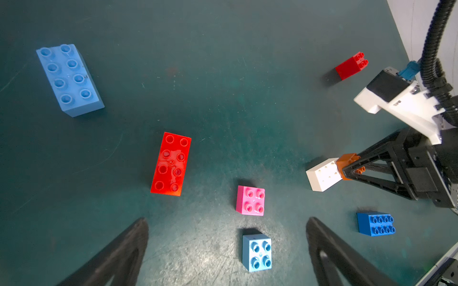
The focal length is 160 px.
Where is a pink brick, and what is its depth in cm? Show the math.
Pixel: (250, 200)
Endpoints: (236, 199), (264, 202)
Size in the image = √((264 - 236)² + (202 - 199)²) = 28 px
Real size ≈ 3.5 cm
Distance = focal length · real size / size in the image = 160 · 3.5 / 28 = 20.0 cm
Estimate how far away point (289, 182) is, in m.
0.249
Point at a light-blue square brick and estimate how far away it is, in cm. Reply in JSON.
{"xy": [257, 252], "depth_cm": 19.2}
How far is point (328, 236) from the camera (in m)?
0.081
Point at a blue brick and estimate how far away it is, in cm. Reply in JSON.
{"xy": [375, 224], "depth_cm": 27.6}
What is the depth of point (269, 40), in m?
0.290
